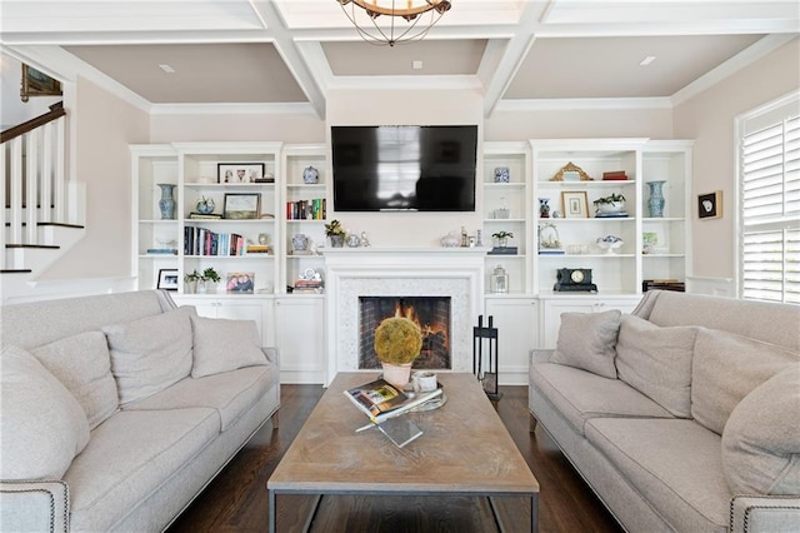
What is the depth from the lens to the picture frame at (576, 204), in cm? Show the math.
Edges: (560, 204), (588, 204)
Physical size parallel to the image plane ≈ 29.3 cm
Size in the image = 588 - 560 = 28 px
Focal length ≈ 420 px
Depth = focal length * physical size / size in the image = 420 * 29.3 / 28 = 439.5 cm
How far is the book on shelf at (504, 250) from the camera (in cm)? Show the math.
Edges: (488, 252), (518, 252)
Physical size parallel to the image plane ≈ 30.5 cm
Size in the image = 518 - 488 = 30 px
Depth = focal length * physical size / size in the image = 420 * 30.5 / 30 = 427.0 cm
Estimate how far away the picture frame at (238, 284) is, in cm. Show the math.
Edges: (225, 283), (254, 283)
Physical size parallel to the image plane ≈ 30.2 cm
Size in the image = 254 - 225 = 29 px
Depth = focal length * physical size / size in the image = 420 * 30.2 / 29 = 437.4 cm
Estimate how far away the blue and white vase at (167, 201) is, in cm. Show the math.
Edges: (166, 183), (166, 219)
Physical size parallel to the image plane ≈ 37.8 cm
Size in the image = 219 - 183 = 36 px
Depth = focal length * physical size / size in the image = 420 * 37.8 / 36 = 441.0 cm
